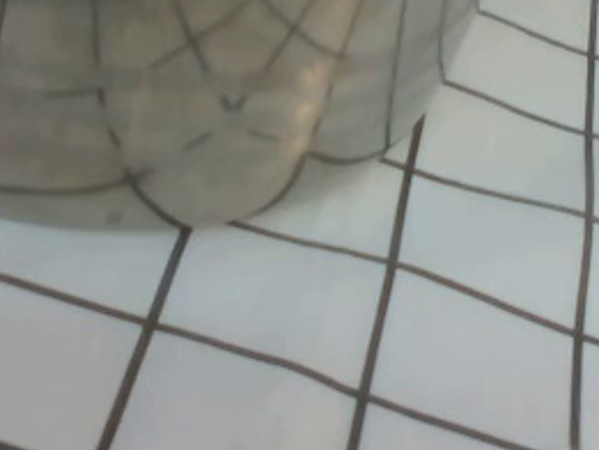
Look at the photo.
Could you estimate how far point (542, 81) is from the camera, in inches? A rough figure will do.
15 inches
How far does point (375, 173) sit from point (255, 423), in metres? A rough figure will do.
0.08 metres
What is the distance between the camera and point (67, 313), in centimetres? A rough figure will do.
29 centimetres
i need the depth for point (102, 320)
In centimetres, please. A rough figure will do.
29 centimetres
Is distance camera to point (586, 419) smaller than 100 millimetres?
nope
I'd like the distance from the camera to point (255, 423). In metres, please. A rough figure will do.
0.29 metres
